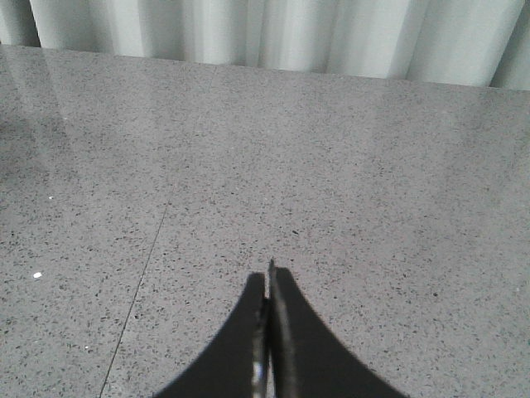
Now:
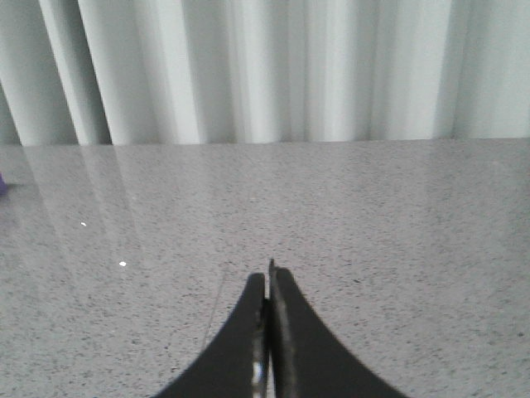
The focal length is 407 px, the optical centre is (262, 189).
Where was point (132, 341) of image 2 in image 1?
[60, 286]
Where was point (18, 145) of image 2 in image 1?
out of view
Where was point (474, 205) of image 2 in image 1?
[416, 157]
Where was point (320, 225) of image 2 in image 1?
[265, 169]
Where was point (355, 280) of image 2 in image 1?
[294, 231]
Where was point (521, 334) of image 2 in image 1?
[435, 294]
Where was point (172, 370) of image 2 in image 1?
[102, 319]
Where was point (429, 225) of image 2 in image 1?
[371, 176]
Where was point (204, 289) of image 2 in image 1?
[139, 233]
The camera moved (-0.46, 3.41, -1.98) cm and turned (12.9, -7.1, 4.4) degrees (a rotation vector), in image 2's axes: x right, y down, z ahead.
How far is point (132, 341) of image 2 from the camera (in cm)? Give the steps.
Match in image 1: (60, 286)
Lens distortion: small
Corrected for the turn = (60, 286) rotated by (-12.9, 7.1, -4.4) degrees = (117, 396)
Parallax in y = 396 - 341 = 55 px
Pixels from centre = 396 - 189 = 207 px
Depth = (focal length × move down - pixels from centre × move ahead) / parallax = (407 × 3.41 - 207 × (-1.98)) / 55 = (1387.87 - (-409.86)) / 55 = 1797.73 / 55 = 32.7 cm
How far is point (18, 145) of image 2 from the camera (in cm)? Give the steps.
Match in image 1: out of view, so can't triangulate
Depth ≈ 76.1 cm
